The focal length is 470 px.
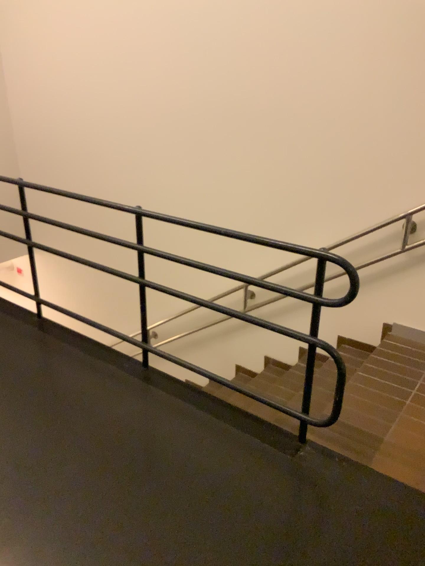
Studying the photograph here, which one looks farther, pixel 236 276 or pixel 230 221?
pixel 230 221

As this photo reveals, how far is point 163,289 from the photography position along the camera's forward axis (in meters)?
2.23

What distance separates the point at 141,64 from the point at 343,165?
66.7 inches

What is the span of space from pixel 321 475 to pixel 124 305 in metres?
3.04

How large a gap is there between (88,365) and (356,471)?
145cm

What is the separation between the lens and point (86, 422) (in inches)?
84.7

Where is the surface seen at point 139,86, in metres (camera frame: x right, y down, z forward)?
(-0.54, -1.42, 3.52)

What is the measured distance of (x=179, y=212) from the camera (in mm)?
3695

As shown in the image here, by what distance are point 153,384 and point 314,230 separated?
1.43 metres

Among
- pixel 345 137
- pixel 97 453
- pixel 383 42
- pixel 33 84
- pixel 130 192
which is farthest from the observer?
pixel 33 84

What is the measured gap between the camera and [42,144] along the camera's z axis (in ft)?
14.6

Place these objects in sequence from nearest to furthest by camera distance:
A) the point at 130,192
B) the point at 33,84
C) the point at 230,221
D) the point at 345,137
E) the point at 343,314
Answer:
the point at 345,137
the point at 343,314
the point at 230,221
the point at 130,192
the point at 33,84

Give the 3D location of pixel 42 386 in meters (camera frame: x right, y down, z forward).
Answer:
(-0.85, 0.56, 2.39)

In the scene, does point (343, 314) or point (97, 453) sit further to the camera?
point (343, 314)

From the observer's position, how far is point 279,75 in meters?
2.84

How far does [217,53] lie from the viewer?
3047mm

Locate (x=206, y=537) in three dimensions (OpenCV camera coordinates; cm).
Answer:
(-2, 90, 163)

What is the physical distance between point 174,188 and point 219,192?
1.40 feet

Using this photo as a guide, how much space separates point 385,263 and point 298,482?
4.90 ft

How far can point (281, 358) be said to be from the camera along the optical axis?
11.5 feet

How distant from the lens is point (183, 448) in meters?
2.01

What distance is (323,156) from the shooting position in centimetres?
284
